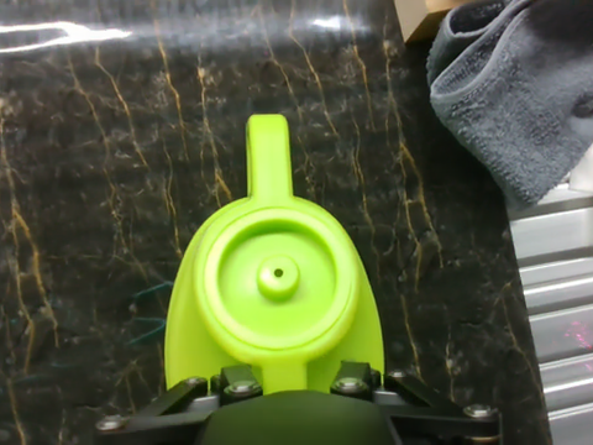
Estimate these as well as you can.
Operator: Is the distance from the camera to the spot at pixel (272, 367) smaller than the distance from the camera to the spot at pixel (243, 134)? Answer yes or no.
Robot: yes
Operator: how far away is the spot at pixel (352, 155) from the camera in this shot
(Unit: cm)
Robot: about 43.6 cm
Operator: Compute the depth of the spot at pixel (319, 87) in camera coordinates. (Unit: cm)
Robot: about 43.6 cm
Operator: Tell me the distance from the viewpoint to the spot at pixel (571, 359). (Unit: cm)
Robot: about 44.9 cm
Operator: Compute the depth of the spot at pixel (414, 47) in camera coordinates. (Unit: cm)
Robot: about 44.5 cm
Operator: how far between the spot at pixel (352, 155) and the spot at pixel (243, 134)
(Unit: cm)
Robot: about 8.6 cm
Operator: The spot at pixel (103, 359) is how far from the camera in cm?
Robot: about 41.2 cm
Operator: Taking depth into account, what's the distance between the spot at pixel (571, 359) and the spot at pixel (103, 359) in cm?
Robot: about 36.4 cm
